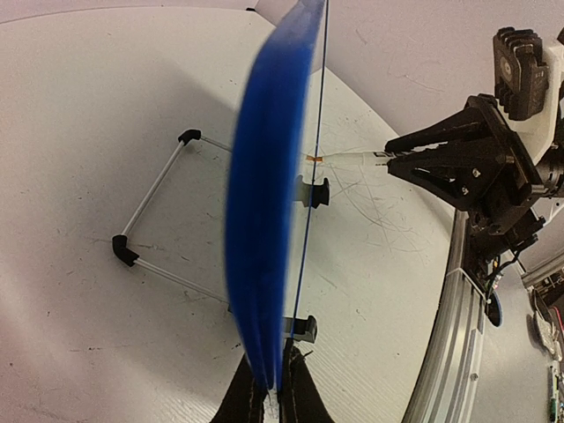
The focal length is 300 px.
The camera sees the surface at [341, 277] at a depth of 30.1 cm.
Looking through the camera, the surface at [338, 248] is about 32.2 cm away.
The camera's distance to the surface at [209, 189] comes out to 28.0 cm.
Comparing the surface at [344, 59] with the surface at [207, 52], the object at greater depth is the surface at [344, 59].
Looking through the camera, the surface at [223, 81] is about 40.2 cm away.
